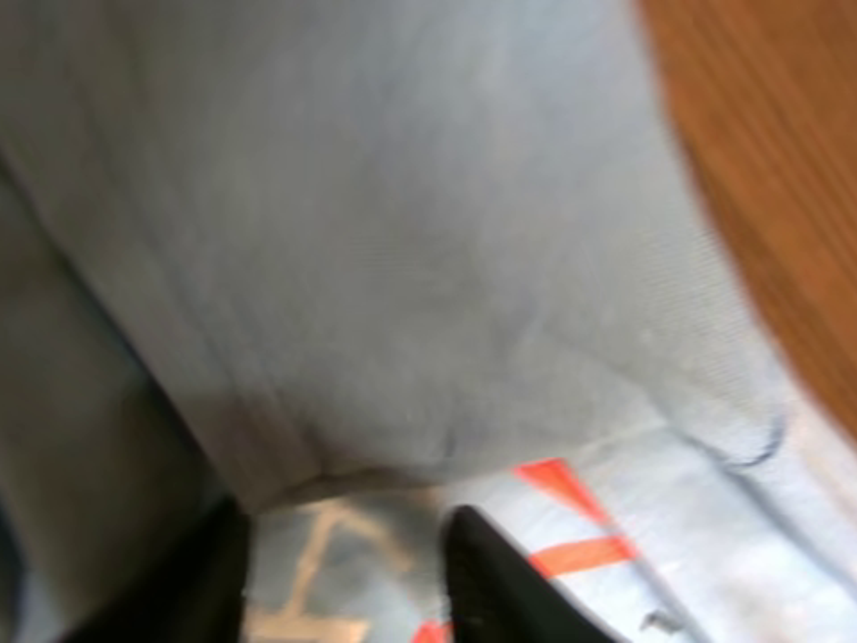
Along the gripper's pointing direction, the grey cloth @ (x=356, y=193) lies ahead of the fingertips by 1.8 cm.
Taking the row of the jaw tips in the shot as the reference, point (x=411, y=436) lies above it.
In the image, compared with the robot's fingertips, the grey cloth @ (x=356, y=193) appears higher.
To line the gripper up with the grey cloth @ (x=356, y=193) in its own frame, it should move 0.1 cm right and 5.1 cm up.
